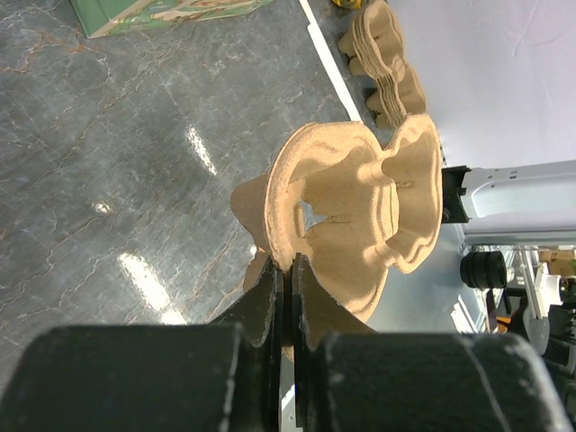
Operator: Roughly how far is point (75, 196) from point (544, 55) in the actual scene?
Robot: Approximately 78.8 cm.
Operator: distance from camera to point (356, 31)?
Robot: Approximately 52.7 cm.
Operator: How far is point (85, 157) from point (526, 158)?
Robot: Approximately 81.9 cm.
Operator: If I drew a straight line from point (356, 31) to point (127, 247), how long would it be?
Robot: Approximately 44.5 cm.
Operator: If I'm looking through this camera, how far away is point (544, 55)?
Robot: Approximately 64.4 cm.
